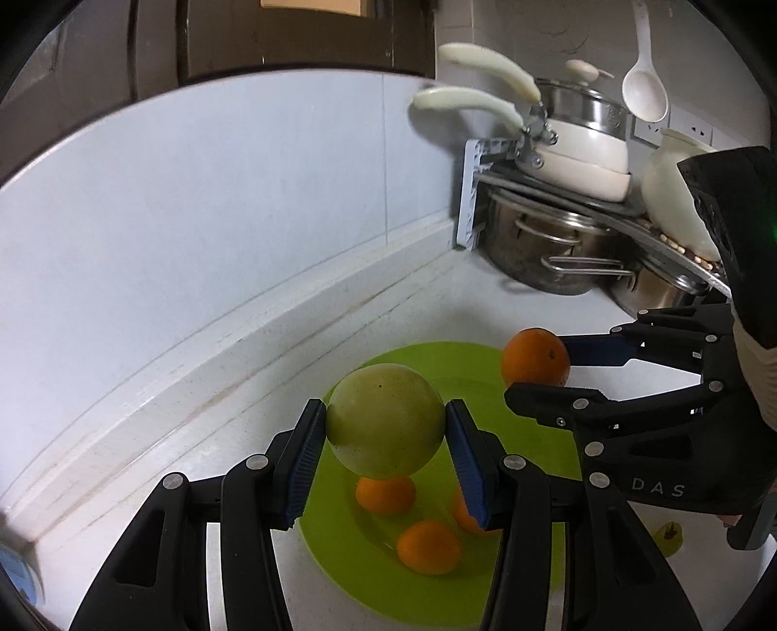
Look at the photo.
[request] Were the photo reflected across its horizontal midline, where would the dish rack at pixel 559,194 end up, right or left?
[reply] Right.
[request] Moving the dish rack at pixel 559,194 away from the photo's centre by pushing: which side is the pusher on, left or right?
[reply] Left.
